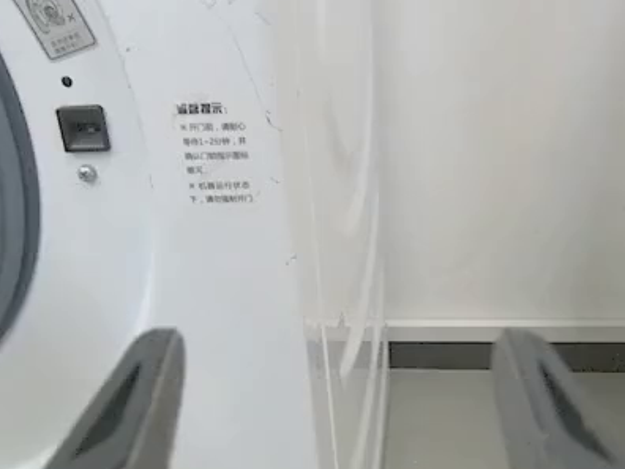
Query: In terms of distance to the camera, which is greater: pixel (185, 289) or pixel (497, 207)? Tell me briefly.
Result: Pixel (497, 207) is the more distant one.
Query: How far do you reckon pixel (395, 11) is from pixel (497, 207)? Tell me briefly.
Result: Approximately 24.5 centimetres.
Query: Pixel (384, 130) is it farther from camera than pixel (537, 400)?
Result: yes
Query: Find which of pixel (556, 13) and pixel (43, 310) lies farther from the camera. Tell me briefly.
Result: Pixel (556, 13) sits farther back.
Query: What is the distance between the camera and pixel (395, 11)? Tell me briefly.
Result: Close to 82.5 centimetres.
